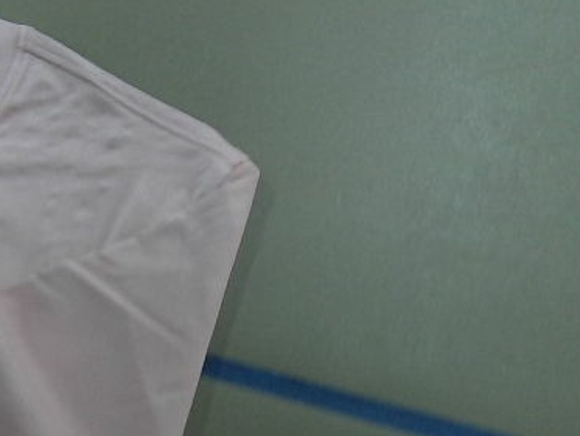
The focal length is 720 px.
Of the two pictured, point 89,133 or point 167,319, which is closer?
point 167,319

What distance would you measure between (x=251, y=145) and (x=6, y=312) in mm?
132

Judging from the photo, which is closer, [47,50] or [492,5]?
[47,50]

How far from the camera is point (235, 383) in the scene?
0.292 meters

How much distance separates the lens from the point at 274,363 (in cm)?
29.7

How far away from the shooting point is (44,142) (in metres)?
0.325

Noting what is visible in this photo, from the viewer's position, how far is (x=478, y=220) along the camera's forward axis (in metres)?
0.336

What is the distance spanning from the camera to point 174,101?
1.120 ft

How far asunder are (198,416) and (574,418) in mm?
156

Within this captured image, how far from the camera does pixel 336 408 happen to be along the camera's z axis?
294 mm

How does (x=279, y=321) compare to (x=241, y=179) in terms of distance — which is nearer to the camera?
(x=279, y=321)

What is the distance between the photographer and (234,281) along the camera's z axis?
0.309 m

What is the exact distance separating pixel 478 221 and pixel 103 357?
0.581 feet

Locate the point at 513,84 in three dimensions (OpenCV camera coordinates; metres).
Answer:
(0.109, -0.065, 0.368)

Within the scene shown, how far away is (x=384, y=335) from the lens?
1.013ft

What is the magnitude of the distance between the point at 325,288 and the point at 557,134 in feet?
0.458

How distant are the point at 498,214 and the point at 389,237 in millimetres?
53

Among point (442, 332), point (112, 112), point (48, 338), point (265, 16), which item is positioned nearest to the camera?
point (48, 338)

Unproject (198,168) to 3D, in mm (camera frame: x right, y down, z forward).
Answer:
(-42, -22, 328)

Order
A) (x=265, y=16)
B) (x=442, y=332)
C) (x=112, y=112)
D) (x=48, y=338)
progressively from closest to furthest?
(x=48, y=338)
(x=442, y=332)
(x=112, y=112)
(x=265, y=16)

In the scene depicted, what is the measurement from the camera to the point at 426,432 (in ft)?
0.966

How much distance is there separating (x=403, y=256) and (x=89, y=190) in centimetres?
14.3

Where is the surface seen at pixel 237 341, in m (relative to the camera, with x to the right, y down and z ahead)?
(-0.022, 0.052, 0.299)
